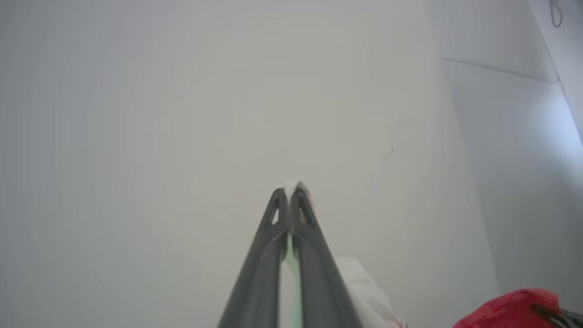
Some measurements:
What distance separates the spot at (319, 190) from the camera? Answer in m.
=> Approximately 0.476m
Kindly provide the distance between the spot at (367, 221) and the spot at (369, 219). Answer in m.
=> Approximately 0.006m
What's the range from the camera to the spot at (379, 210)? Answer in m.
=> Approximately 0.483m
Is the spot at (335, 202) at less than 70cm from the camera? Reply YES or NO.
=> YES
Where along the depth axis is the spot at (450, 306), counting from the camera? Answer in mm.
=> Approximately 386mm
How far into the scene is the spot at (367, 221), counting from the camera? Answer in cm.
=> Approximately 47.4cm
